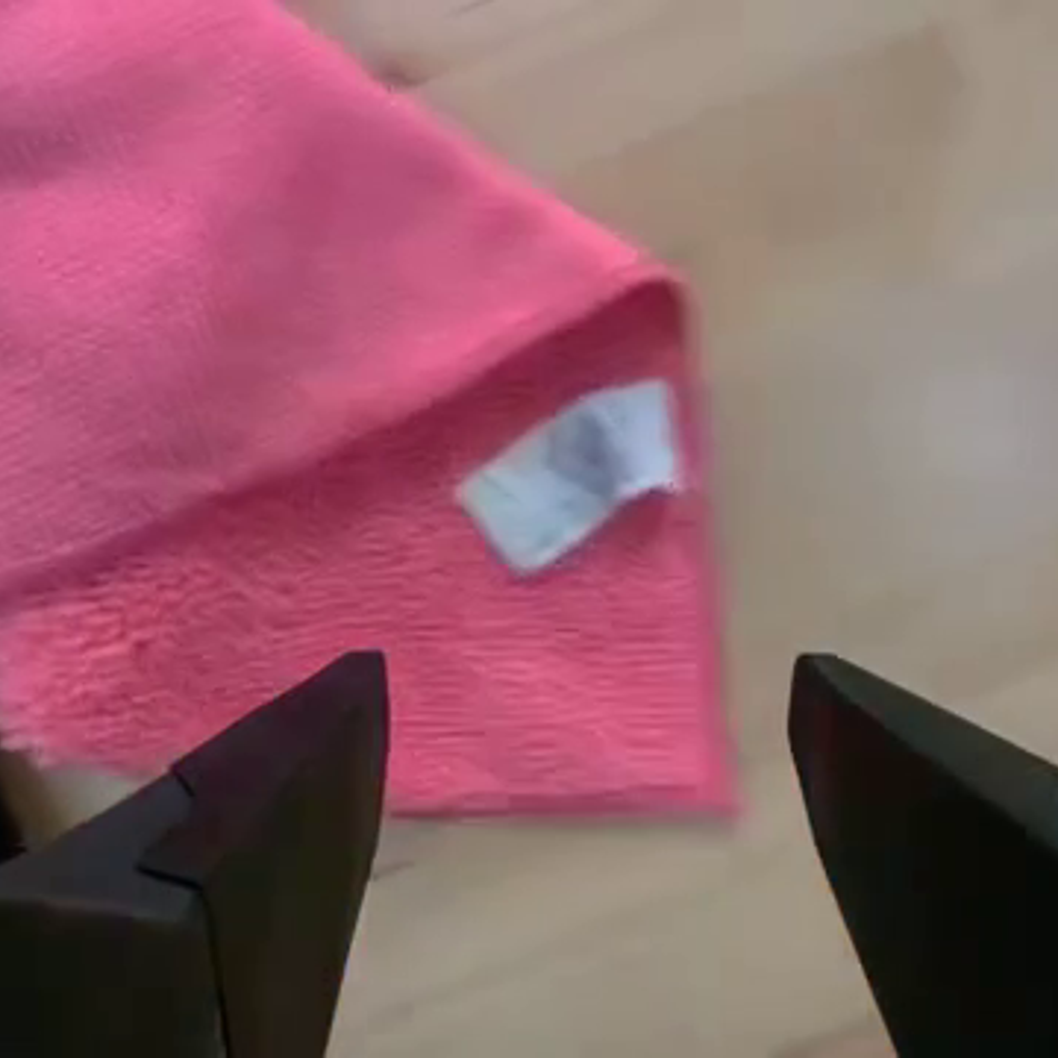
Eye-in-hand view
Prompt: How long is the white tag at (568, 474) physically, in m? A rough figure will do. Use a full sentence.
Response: At full length, the white tag at (568, 474) measures close to 0.04 m.

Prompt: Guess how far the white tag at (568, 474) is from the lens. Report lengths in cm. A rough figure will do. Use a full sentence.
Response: The white tag at (568, 474) lies at roughly 16 cm from the camera.

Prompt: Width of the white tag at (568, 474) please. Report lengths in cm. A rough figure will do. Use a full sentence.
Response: A gripper closing on the white tag at (568, 474) needs an opening of about 2 cm.

